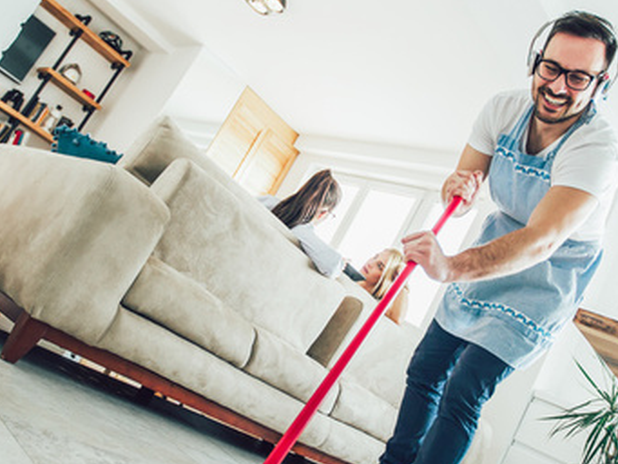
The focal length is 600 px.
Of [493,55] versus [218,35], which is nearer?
[493,55]

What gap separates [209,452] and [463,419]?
75 cm

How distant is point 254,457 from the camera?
2.09m

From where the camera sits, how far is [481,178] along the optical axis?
1.65 m

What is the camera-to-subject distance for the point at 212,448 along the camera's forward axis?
6.09 feet

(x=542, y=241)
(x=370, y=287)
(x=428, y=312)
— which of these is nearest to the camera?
(x=542, y=241)

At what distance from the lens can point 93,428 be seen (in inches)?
50.6

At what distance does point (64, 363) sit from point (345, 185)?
4.93 metres

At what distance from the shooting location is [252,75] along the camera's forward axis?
20.6ft

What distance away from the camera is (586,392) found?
401cm

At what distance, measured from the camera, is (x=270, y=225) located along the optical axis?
2.28 m

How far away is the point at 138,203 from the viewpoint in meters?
1.65

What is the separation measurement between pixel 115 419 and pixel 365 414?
4.14 feet

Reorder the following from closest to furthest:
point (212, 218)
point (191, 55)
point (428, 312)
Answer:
point (212, 218)
point (428, 312)
point (191, 55)

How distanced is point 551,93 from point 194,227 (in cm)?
115

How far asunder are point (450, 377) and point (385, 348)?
1.49 metres

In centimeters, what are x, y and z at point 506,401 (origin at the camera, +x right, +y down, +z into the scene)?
(126, 109, 378)

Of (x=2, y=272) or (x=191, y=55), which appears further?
(x=191, y=55)

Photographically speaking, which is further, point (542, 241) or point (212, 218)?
point (212, 218)

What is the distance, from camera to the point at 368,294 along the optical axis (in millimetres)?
2896

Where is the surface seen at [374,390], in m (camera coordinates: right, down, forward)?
(0.33, 0.80, 2.97)

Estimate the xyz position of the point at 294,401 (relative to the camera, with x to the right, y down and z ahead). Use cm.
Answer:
(-5, 62, 216)

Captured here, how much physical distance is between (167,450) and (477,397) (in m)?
0.80
